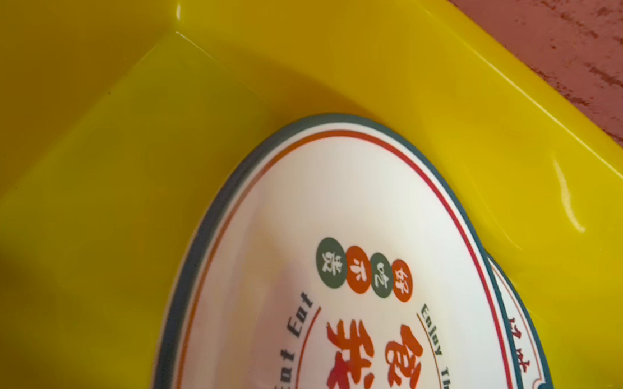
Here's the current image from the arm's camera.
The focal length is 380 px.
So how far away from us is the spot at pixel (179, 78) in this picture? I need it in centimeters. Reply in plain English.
It's roughly 19.6 cm from the lens.
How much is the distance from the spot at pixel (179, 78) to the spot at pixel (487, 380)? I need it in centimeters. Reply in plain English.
I'd say 20.8 cm.
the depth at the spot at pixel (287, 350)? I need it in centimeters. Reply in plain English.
Approximately 11.7 cm.
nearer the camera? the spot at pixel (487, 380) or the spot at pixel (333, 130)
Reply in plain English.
The nearer one is the spot at pixel (333, 130).
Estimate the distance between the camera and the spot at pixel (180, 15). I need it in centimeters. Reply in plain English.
Roughly 19.3 cm from the viewpoint.
